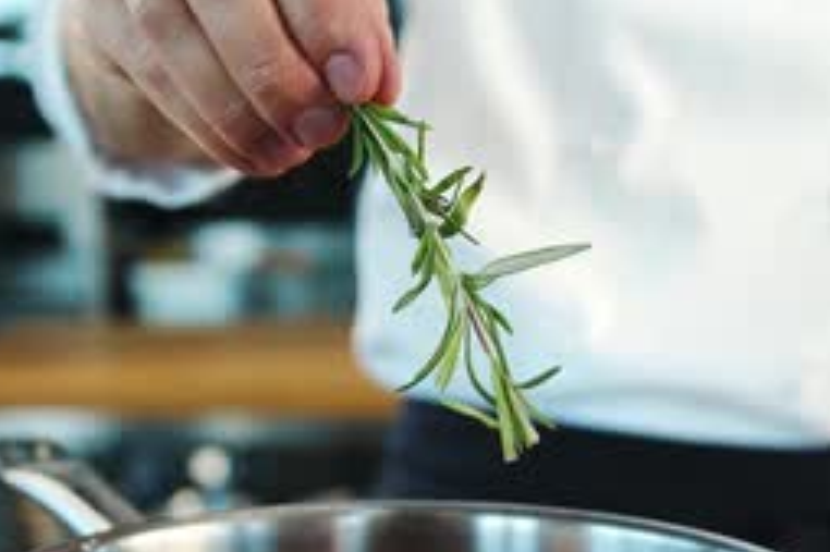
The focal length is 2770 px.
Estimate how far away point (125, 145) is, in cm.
99.9
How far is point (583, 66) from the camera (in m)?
1.084
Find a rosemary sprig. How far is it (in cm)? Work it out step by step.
Location: (449, 279)
Edges: (383, 106), (524, 452)
Span in the image = √((524 - 383)² + (452 - 106)²) = 374 px
Actual span ≈ 10.6 cm
Depth = focal length × actual span / span in the image = 2770 × 10.6 / 374 = 78.5 cm
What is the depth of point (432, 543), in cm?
79.8
